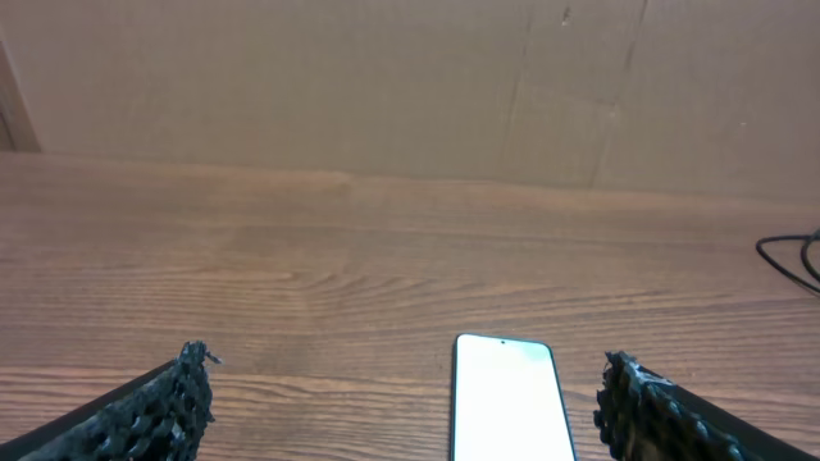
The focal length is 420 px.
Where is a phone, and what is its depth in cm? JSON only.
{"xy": [510, 423], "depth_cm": 26.9}
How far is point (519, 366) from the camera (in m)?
0.31
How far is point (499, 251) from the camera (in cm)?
46.1
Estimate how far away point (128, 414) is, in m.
0.07
